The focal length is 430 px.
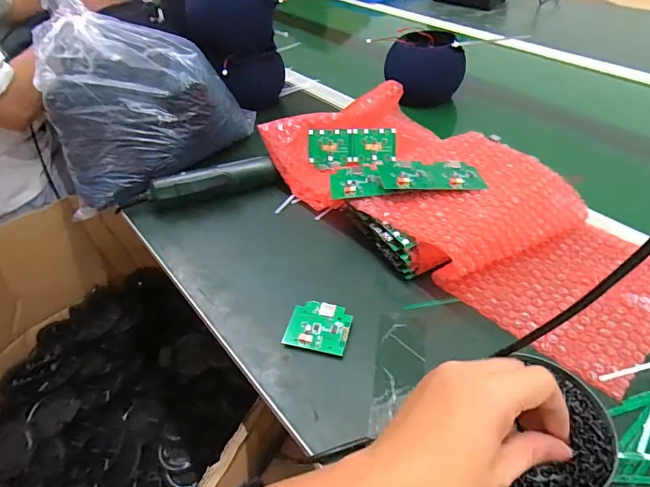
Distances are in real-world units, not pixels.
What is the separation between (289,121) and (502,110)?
1.389 feet

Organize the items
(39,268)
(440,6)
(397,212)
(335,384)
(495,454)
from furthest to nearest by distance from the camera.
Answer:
(440,6) → (39,268) → (397,212) → (335,384) → (495,454)

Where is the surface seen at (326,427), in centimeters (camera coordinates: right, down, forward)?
(0.1, 15.3, 35.7)

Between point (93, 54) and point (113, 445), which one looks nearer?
point (93, 54)

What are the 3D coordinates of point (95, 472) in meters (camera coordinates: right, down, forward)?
(-0.430, 0.428, 0.798)

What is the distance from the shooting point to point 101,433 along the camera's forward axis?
82.9cm

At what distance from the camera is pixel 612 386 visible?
365mm

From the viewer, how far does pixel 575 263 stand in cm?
45.9

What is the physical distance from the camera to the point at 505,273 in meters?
0.462

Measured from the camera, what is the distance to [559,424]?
0.909 ft

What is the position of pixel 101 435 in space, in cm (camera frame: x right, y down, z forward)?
(-43.2, 37.1, 82.7)

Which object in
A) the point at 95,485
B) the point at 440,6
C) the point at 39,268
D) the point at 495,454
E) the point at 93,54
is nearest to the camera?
the point at 495,454

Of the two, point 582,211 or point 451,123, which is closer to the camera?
point 582,211

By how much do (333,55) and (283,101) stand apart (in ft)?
1.692

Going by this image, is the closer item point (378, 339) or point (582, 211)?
point (378, 339)

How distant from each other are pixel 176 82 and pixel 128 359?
59.9 cm

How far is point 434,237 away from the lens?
1.366ft

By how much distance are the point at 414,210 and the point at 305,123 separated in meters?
0.209

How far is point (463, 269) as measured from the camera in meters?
0.411

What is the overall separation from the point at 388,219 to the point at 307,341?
0.495 ft

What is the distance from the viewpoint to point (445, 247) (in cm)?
40.8

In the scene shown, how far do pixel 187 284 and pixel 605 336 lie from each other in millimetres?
423

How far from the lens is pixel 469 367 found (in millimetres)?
266
